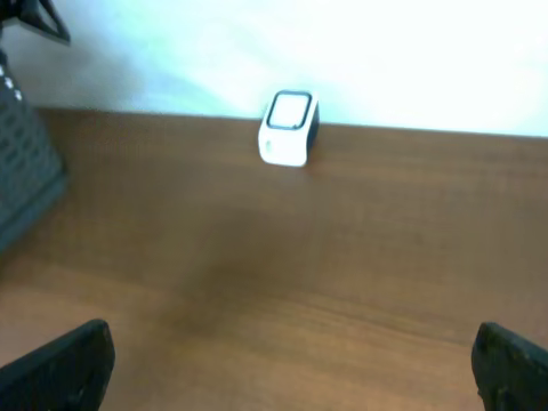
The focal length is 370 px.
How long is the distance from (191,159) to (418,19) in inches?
18.72

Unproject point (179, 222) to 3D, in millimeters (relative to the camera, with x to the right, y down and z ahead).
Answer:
(-157, 28, 631)

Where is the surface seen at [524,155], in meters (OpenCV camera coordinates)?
(0.421, -0.083, 0.597)

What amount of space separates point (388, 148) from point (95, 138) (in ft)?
2.139

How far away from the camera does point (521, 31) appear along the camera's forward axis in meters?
0.526

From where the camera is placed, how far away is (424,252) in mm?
505

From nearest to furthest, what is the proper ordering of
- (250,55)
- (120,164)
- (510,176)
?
(510,176)
(250,55)
(120,164)

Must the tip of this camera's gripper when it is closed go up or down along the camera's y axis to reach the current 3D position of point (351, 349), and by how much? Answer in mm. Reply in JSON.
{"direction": "down", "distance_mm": 136}

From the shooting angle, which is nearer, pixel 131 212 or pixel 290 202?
pixel 290 202

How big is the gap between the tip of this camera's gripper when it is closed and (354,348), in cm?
37.5

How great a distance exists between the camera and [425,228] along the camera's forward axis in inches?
20.94

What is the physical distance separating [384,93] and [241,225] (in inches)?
14.01

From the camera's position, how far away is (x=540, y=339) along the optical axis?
1.311 ft

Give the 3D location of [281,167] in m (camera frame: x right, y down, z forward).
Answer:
(0.015, -0.070, 0.682)

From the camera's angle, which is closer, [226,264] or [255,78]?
[226,264]

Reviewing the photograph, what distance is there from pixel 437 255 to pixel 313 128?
1.043ft

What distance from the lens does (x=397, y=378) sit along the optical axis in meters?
0.401

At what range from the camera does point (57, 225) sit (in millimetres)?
678

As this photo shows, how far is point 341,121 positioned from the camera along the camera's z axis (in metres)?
0.746

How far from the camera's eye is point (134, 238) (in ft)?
2.046

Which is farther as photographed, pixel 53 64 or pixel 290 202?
pixel 53 64

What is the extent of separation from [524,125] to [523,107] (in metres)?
0.035

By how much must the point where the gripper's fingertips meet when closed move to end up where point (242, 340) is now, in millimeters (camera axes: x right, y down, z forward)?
(-43, 135, 371)

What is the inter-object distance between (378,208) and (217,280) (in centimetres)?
26.8

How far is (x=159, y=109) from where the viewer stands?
893 millimetres

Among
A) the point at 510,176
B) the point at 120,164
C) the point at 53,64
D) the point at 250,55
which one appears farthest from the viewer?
the point at 53,64

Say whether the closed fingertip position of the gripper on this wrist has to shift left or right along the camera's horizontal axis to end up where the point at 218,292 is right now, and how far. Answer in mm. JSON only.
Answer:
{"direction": "left", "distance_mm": 81}
